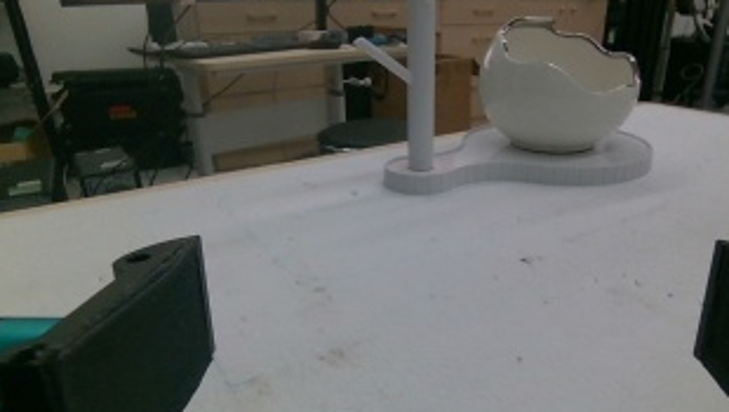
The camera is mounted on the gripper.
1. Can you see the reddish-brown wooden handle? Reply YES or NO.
NO
